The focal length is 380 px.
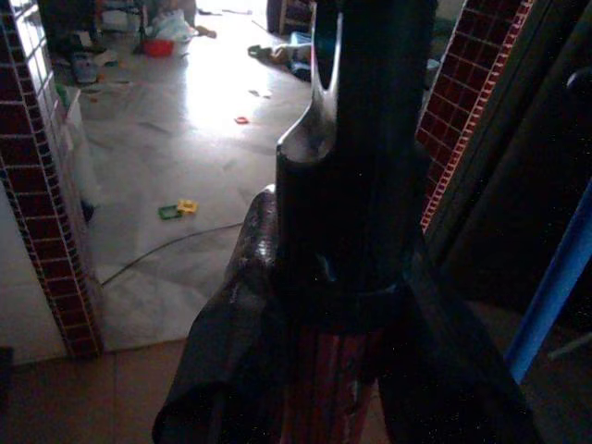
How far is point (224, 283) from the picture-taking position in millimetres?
69

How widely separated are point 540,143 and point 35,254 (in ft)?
3.568

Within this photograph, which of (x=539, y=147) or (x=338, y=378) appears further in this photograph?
(x=539, y=147)

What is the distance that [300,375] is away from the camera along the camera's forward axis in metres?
0.078

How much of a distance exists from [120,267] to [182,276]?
0.175 metres

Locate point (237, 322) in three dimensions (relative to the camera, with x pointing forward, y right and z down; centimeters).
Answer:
(5.9, -1.0, 1.6)

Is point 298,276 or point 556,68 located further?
point 556,68

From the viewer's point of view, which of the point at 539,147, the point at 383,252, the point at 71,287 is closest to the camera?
the point at 383,252

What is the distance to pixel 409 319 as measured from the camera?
0.064m

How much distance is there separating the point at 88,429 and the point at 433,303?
0.910 meters

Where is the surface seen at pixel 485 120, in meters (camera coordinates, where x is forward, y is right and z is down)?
(0.886, 0.441, -0.235)

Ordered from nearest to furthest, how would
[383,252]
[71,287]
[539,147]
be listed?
1. [383,252]
2. [71,287]
3. [539,147]

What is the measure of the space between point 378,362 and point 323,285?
2.2 centimetres

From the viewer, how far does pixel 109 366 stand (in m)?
0.845

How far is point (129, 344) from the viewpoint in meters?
0.892

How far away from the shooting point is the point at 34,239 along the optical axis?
2.091 feet

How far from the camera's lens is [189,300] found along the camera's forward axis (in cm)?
101.8

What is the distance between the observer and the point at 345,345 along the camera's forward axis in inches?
2.73

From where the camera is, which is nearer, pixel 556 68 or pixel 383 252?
pixel 383 252

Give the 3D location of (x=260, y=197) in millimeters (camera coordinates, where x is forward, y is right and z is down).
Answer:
(97, -10, -6)

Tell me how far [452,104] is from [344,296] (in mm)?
991

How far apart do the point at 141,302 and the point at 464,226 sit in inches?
35.93

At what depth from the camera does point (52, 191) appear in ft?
1.960
